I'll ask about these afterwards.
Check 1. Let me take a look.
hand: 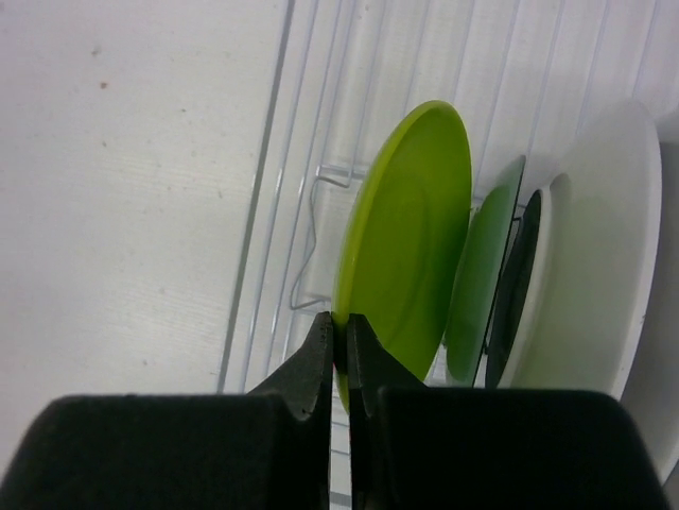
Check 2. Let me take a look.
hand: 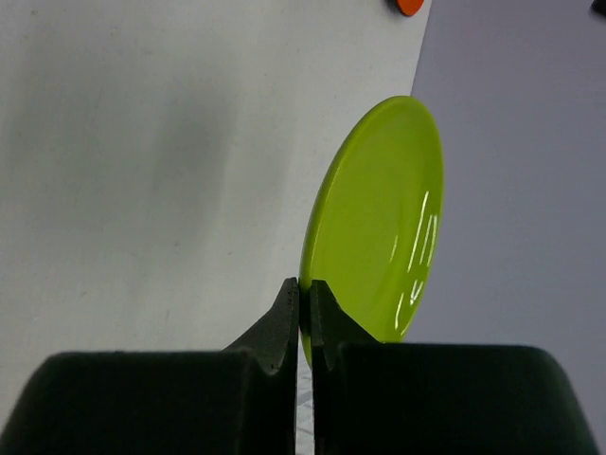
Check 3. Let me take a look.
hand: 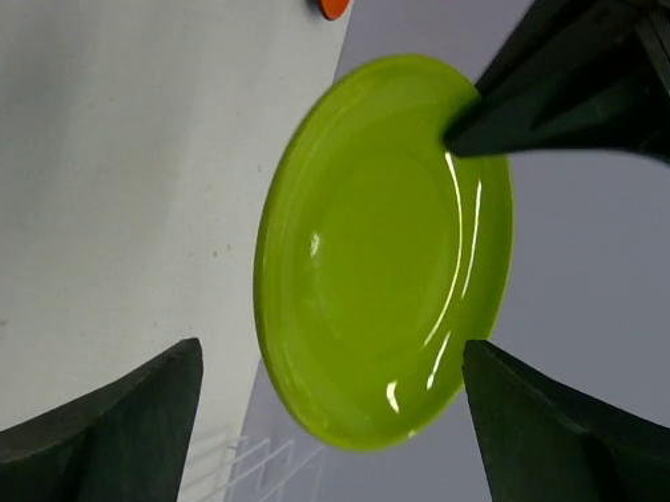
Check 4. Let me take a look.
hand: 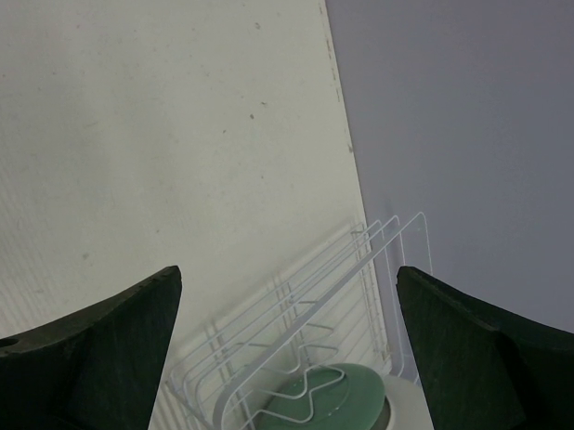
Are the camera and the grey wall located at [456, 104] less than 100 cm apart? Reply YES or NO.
YES
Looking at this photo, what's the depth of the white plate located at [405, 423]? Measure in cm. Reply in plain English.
35.5 cm.
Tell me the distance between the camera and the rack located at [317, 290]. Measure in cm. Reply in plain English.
I'd estimate 51.5 cm.
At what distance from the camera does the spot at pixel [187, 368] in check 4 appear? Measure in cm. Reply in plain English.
That's 35.4 cm.
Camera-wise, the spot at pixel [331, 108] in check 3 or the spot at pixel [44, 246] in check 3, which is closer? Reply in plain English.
The spot at pixel [331, 108] in check 3, by the look of it.
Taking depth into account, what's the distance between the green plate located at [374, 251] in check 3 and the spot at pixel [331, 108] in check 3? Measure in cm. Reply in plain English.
That's roughly 6.7 cm.
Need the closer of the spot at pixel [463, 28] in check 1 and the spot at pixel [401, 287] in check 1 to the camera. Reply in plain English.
Should be the spot at pixel [401, 287] in check 1.
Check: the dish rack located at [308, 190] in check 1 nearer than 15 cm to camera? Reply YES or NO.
NO
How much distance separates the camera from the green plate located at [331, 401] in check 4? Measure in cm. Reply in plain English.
Maybe 37.4 cm.
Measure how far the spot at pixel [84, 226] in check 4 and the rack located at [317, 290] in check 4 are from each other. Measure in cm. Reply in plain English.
Just about 32.0 cm.
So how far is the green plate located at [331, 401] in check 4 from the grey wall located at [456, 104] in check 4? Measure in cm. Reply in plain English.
The distance is about 39.5 cm.
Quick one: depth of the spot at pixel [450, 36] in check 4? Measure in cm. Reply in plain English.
Depth: 45.0 cm.
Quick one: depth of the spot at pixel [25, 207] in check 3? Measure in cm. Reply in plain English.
Roughly 26.4 cm from the viewpoint.
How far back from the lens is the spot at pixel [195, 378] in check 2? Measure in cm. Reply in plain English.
Approximately 3.3 cm.
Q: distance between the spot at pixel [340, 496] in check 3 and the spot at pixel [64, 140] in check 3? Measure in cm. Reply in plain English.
That's roughly 52.6 cm.
